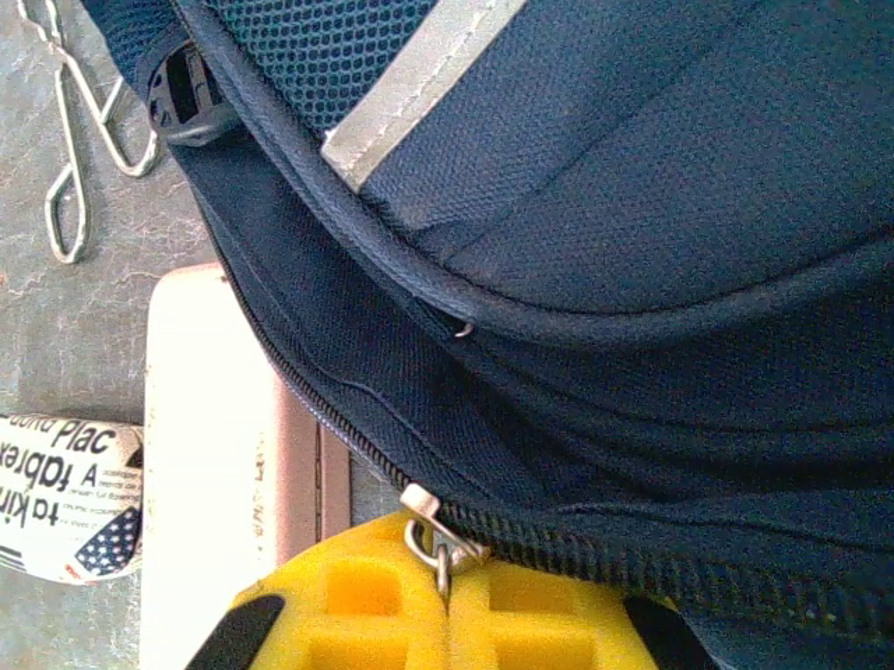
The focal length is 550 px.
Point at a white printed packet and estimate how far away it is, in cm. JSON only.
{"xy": [70, 471], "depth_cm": 20.0}
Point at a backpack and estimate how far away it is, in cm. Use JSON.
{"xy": [560, 251], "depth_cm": 8.3}
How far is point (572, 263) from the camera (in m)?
0.083
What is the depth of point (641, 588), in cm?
6.4
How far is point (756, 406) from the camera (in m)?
0.086
